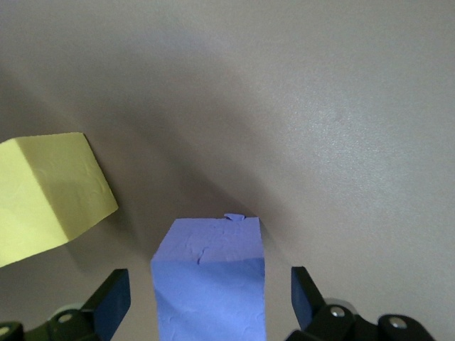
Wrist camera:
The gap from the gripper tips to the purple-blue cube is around 31 mm.
